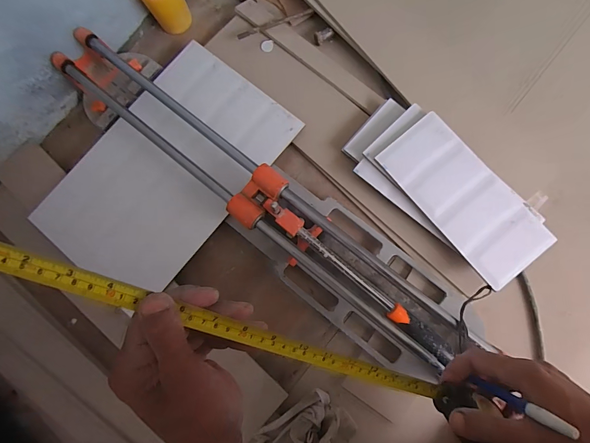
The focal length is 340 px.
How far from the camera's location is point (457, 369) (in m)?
0.33

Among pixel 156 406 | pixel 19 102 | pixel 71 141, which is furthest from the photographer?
pixel 71 141

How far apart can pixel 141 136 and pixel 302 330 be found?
386mm

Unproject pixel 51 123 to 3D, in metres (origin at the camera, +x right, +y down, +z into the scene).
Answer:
(-0.429, -0.173, 0.607)

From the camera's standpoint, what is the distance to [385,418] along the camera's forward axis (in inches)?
19.36

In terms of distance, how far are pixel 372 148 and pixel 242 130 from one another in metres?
0.20

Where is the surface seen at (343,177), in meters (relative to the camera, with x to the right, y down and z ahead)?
(0.078, -0.069, 0.535)

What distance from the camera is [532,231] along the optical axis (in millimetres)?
451

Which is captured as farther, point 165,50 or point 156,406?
point 165,50

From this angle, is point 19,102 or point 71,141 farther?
point 71,141

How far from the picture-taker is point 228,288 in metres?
0.54

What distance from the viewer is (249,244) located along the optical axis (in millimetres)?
532

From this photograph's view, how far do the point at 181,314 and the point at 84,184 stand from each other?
39.0 cm

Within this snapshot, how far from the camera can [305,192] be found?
524 millimetres

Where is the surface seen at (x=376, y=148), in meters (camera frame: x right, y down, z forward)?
(0.121, -0.107, 0.498)

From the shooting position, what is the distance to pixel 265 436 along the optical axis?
0.46 meters

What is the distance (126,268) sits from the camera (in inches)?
21.30

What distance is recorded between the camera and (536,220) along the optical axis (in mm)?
457

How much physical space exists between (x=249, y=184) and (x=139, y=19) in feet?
1.27

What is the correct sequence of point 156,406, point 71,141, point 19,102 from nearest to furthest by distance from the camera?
point 156,406, point 19,102, point 71,141

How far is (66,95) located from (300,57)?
1.335 feet

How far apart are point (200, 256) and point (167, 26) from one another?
0.41m

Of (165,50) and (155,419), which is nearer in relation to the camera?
(155,419)
